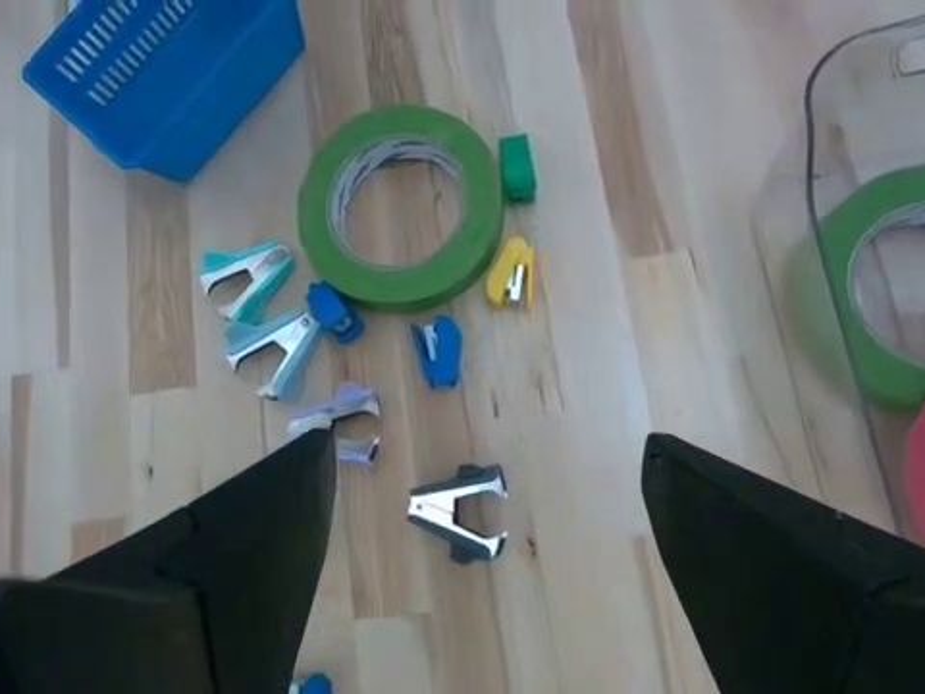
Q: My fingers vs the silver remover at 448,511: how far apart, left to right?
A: I'd say 0.4 centimetres to the left.
